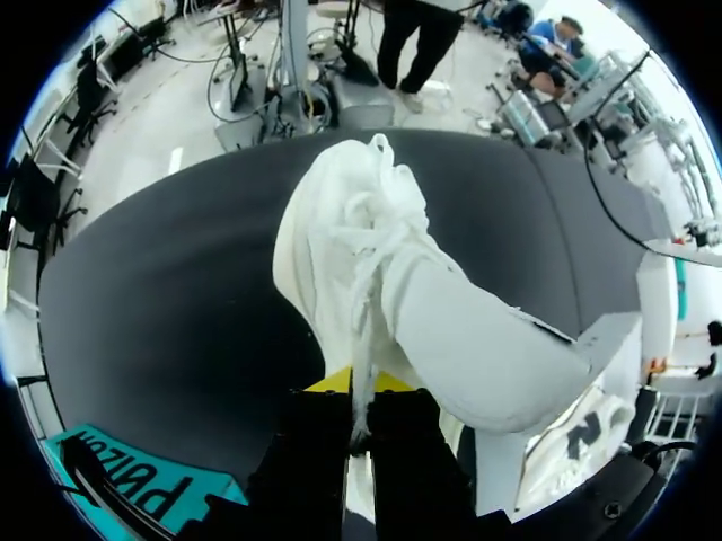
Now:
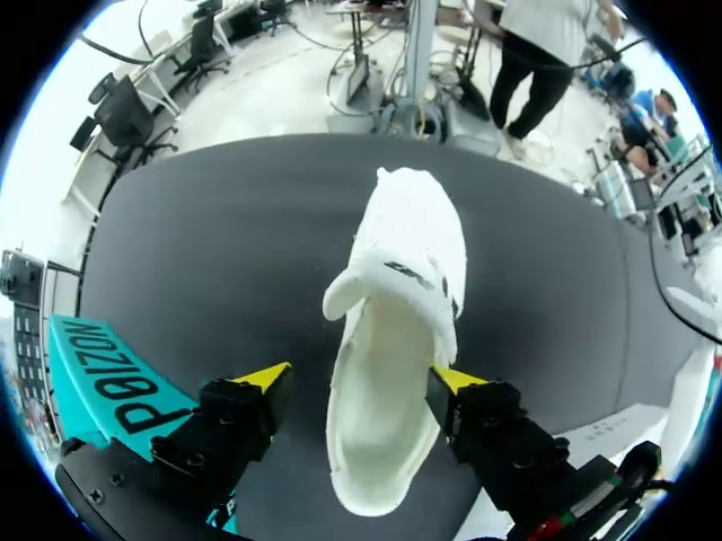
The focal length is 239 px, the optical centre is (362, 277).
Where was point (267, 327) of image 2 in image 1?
[213, 374]
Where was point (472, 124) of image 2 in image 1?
[361, 93]
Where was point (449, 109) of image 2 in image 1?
[335, 84]
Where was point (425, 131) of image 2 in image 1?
[315, 113]
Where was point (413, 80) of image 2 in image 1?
[292, 65]
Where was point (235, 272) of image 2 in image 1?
[166, 332]
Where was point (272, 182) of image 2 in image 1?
[167, 230]
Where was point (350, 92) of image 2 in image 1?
[233, 97]
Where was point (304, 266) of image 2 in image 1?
[220, 306]
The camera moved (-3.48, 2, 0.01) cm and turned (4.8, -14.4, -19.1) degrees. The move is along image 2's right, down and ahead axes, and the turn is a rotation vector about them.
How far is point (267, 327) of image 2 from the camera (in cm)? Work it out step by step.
Match in image 1: (213, 374)
Lens distortion: too large to triangulate
Estimated depth ~ 23.7 cm
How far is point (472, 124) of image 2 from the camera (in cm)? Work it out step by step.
Match in image 1: (361, 93)
Lens distortion: too large to triangulate
Estimated depth ~ 80.6 cm
